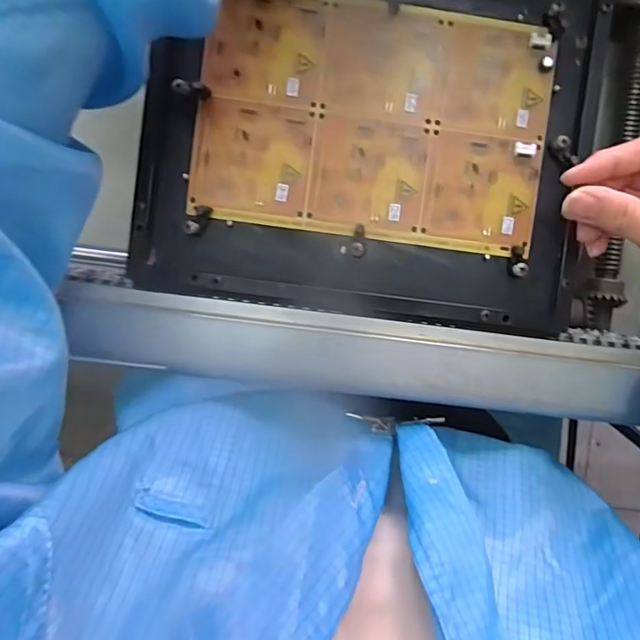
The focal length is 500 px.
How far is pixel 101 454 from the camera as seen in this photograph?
0.810 ft

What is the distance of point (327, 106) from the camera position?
30.0cm

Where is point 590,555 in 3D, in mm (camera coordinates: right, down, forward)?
(155, 134, 280)

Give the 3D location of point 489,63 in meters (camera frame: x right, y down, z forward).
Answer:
(0.104, -0.158, 0.287)

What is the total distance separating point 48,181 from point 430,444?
0.241 m

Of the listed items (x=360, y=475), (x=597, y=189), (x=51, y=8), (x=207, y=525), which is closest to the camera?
(x=51, y=8)

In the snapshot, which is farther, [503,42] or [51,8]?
[503,42]

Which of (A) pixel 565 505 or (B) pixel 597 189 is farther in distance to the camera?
(A) pixel 565 505

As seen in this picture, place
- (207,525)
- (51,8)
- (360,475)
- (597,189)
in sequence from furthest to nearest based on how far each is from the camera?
(360,475) > (207,525) > (597,189) > (51,8)

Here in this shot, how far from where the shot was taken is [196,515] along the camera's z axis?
0.852 feet

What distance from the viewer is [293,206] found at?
0.310 m

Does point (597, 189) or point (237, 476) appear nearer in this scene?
point (597, 189)

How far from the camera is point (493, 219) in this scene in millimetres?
300

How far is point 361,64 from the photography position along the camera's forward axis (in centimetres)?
29.4

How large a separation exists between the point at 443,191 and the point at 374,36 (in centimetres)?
10.2

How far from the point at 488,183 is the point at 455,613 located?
0.231 meters

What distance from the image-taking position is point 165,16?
211mm

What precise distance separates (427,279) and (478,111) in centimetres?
10.9

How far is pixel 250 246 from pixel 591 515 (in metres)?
0.269

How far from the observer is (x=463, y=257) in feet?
1.007

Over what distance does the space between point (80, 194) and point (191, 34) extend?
0.095 meters

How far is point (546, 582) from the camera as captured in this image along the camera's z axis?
0.268 meters

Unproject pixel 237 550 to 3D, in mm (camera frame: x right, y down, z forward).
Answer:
(-35, 103, 242)
